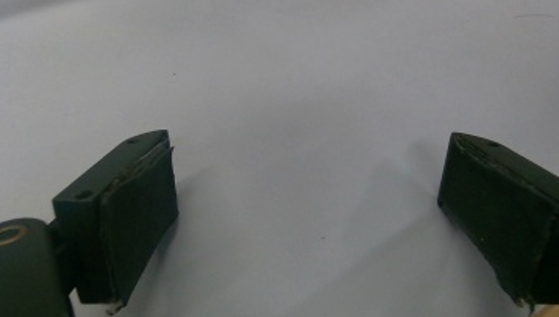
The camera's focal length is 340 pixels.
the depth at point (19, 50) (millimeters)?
143 mm
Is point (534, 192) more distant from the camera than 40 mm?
yes
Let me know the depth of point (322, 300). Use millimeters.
89 mm
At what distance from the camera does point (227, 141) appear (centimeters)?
11.7 cm
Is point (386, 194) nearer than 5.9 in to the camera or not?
yes
